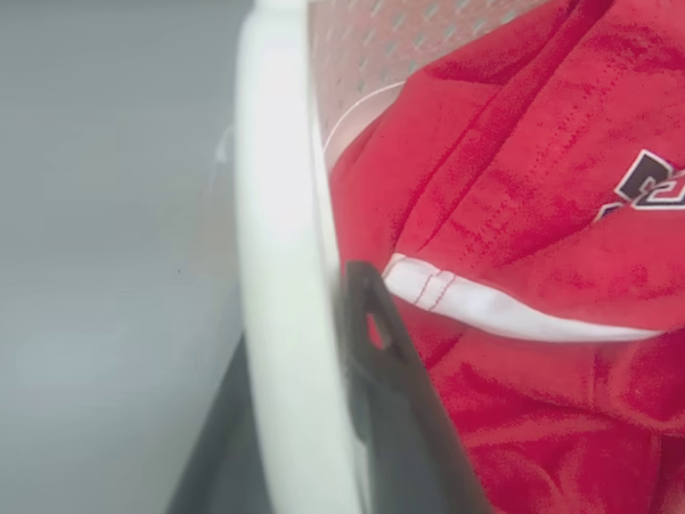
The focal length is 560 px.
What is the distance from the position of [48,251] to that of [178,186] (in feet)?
0.327

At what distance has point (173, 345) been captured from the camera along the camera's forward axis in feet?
1.180

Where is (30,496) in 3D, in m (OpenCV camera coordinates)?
(-0.196, 0.151, 0.348)

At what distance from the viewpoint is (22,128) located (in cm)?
35.5

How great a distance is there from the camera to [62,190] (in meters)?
0.354

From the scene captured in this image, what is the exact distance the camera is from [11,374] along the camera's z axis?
35.5cm

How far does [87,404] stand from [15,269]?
10.0cm

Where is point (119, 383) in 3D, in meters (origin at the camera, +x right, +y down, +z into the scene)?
(-0.140, 0.080, 0.351)

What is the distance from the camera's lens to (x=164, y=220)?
0.350m

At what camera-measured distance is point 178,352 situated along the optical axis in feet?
1.157

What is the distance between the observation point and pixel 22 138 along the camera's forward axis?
355mm

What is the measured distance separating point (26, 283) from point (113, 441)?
120 mm

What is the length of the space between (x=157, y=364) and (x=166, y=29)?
211mm

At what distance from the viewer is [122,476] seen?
0.331 m

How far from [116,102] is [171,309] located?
136 mm

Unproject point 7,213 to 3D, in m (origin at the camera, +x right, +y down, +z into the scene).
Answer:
(-0.220, -0.028, 0.360)

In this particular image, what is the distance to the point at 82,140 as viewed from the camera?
340mm
